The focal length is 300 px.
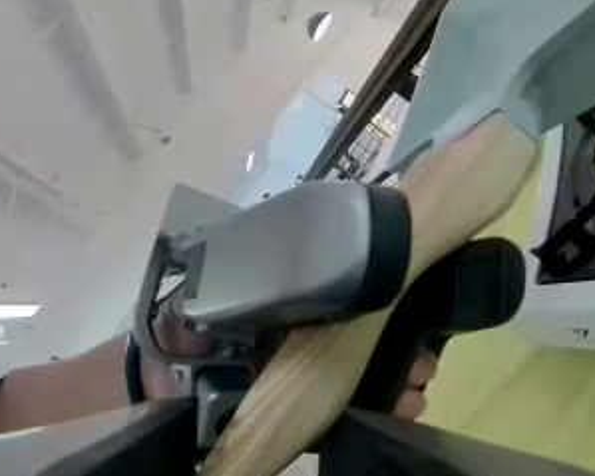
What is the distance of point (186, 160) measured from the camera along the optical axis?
17.049ft

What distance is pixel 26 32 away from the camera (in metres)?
1.744

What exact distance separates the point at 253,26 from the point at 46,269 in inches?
222.22

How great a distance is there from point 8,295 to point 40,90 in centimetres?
283.1

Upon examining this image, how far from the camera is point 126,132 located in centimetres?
409.9

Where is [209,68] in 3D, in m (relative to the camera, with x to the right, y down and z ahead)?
(-1.599, -3.277, 5.239)

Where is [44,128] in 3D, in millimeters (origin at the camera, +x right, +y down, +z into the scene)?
(-2738, -1282, 2564)

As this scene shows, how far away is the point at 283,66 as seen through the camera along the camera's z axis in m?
5.845

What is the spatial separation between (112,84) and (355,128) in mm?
3553

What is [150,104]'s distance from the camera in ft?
14.382

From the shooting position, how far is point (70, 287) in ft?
13.650

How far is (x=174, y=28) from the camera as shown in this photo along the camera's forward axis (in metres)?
3.736

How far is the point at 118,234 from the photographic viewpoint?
15.097ft

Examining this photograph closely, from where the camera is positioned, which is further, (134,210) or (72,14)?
(134,210)

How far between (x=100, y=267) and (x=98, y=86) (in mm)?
2928

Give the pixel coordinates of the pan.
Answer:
(552, 4)

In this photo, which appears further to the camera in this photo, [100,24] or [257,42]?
[257,42]
